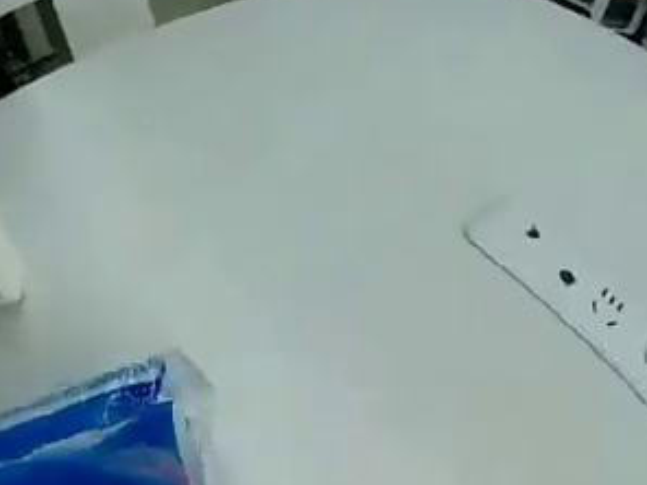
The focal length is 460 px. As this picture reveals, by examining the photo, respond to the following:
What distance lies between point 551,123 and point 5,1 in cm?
182.1

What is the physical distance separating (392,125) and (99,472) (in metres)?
0.286

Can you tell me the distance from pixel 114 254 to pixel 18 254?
0.069 metres

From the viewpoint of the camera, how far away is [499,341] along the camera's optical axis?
0.668 ft

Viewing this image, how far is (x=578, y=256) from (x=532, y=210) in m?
0.041

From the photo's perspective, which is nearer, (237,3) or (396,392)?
(396,392)

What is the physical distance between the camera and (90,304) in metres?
0.213

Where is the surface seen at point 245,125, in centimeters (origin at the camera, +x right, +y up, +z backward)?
(-5.3, 8.6, -32.6)

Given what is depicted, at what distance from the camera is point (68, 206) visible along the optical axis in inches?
10.56

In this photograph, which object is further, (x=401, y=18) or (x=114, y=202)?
(x=401, y=18)

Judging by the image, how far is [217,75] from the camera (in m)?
0.388

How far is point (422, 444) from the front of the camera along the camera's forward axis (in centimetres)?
17.0

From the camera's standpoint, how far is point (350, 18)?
0.491 m

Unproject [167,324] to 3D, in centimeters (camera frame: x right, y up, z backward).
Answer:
(-7.3, -3.9, -20.6)

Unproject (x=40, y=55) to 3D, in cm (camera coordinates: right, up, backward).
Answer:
(-111.1, 84.0, -156.0)

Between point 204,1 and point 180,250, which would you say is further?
point 204,1

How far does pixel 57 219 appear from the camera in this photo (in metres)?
0.260

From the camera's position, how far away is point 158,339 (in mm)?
200

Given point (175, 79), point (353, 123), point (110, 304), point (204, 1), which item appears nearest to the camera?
point (110, 304)

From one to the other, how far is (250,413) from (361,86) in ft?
0.924

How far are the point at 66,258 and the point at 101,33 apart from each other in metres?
1.817

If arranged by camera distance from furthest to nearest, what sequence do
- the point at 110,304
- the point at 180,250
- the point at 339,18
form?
the point at 339,18 → the point at 180,250 → the point at 110,304

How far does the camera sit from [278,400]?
18.2cm
